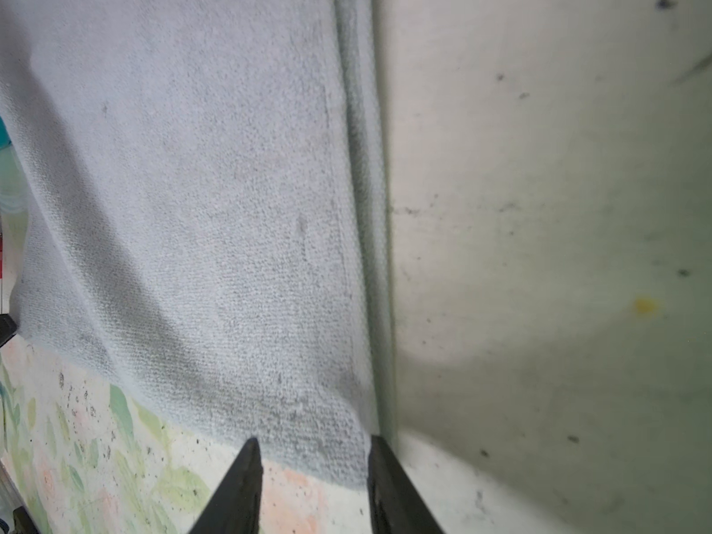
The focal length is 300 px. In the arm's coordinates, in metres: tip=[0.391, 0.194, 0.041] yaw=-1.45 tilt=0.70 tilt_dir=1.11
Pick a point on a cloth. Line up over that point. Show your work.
Cloth: pixel (190, 119)
Spot straight below the gripper: (350, 415)
Gap right in the picture ≈ -0.067 m
Gap up in the picture ≈ 0.112 m
Picture right, in the arm's axes = (cos(yaw), sin(yaw)) = (cos(-1.45), sin(-1.45)) = (0.121, -0.993)
Picture up, in the arm's axes = (-sin(yaw), cos(yaw)) = (0.993, 0.121)
Move = gap right × picture right + gap up × picture up = -0.067 × (0.121, -0.993) + 0.112 × (0.993, 0.121) = (0.103, 0.080) m
New position = tip + move = (0.391, 0.194) + (0.103, 0.080) = (0.494, 0.274) m
Length of the move = √(0.103² + 0.080²) = 0.130 m
Lined up before the move (within 0.02 m)? 0.130 ≥ 0.02, so no
